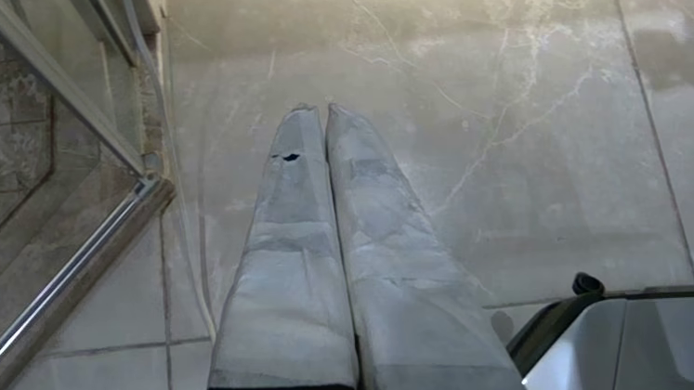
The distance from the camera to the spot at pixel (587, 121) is 29 inches.
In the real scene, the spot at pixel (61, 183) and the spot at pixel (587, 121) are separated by 24 inches, point to point.
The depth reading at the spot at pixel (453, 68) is 29 inches.
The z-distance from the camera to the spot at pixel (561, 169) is 29 inches.
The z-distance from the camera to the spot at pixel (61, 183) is 24 inches.
